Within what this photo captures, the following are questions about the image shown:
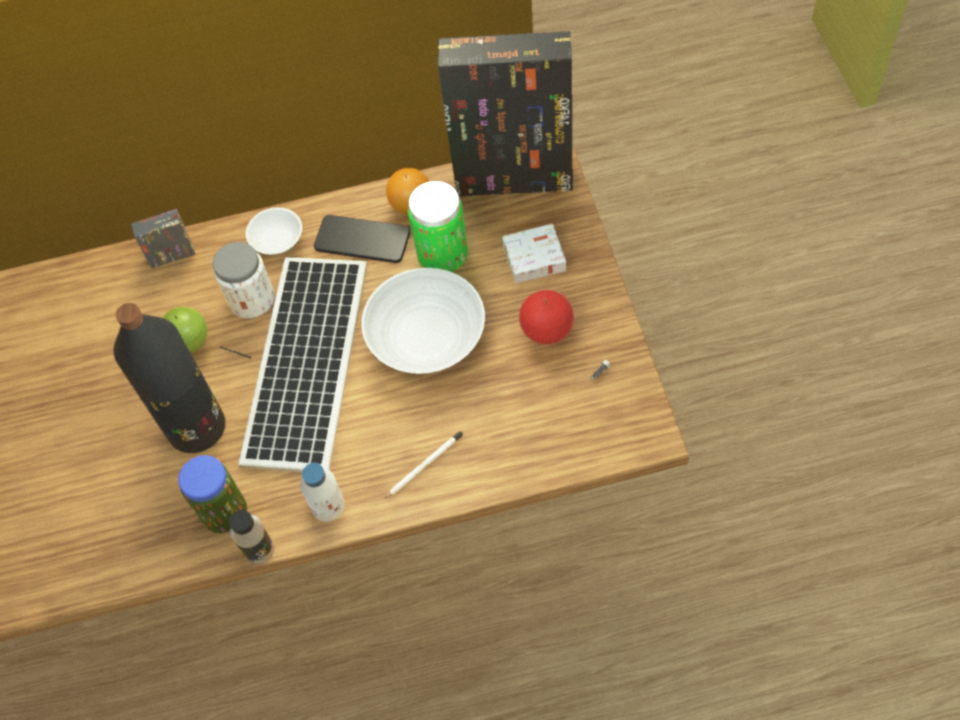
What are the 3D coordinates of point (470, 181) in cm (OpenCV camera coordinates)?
(-1.5, -28.2, 190.9)

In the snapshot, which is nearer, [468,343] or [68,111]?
[468,343]

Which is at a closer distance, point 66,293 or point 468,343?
point 468,343

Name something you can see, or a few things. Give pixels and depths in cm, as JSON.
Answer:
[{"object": "jar", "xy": [438, 226], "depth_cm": 176.5}, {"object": "pencil", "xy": [425, 464], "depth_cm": 170.1}]

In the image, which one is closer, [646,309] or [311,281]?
[311,281]

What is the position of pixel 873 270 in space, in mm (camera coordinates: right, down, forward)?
(896, -204, 2752)

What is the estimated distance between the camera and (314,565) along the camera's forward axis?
249.1cm

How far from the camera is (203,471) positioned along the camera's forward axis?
1590 mm

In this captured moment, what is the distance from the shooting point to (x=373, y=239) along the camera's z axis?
6.240 feet

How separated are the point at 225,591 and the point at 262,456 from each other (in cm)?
86.0

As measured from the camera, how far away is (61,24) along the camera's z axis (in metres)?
1.887

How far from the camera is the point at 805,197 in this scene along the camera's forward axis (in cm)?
286.7

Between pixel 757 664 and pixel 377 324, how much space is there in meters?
1.073

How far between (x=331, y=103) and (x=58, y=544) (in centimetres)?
92.7

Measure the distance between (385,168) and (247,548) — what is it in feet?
3.255

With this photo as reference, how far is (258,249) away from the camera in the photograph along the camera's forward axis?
6.212 feet

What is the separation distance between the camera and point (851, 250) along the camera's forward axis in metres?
2.783

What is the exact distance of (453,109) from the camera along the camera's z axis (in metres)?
1.764
